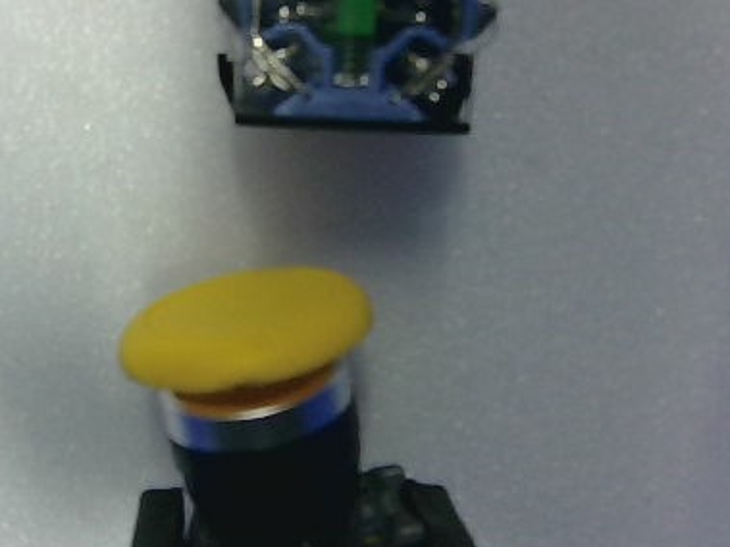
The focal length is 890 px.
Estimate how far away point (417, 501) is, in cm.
15.0
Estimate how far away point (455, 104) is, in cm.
12.2
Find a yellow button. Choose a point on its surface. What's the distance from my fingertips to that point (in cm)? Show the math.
Where the fingertips would meet: pixel (305, 539), depth ≈ 16.0 cm
Yellow button: pixel (255, 326), depth ≈ 13.4 cm
Forward = object depth − fingertip depth = 13.4 − 16.0 = -2.6 cm
Right of the fingertips ≈ -1.0 cm
Down from the fingertips ≈ -4.1 cm
Straight-line distance = √(forward² + right² + down²) = √((-2.6)² + (-1.0)² + (-4.1)²) = 5.0 cm
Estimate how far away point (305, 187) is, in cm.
15.4
